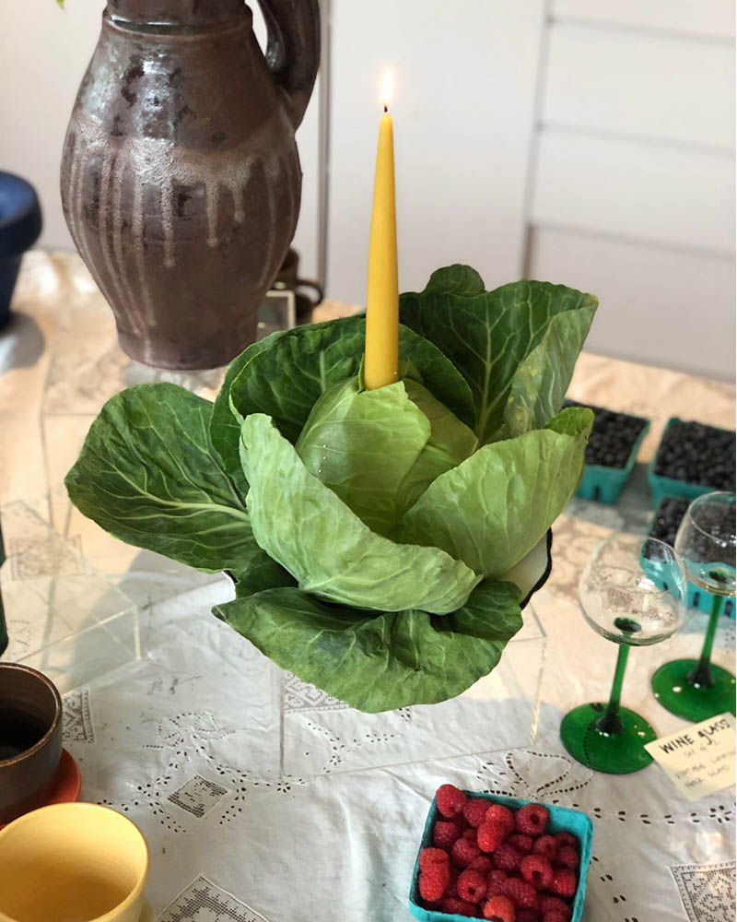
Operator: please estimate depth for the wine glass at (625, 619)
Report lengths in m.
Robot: 1.24
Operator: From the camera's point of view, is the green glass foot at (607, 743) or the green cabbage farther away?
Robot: green glass foot
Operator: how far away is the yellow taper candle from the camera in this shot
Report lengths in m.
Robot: 1.04
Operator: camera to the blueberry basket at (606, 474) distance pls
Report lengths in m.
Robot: 1.46
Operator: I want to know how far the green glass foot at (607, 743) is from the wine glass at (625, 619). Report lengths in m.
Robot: 0.10
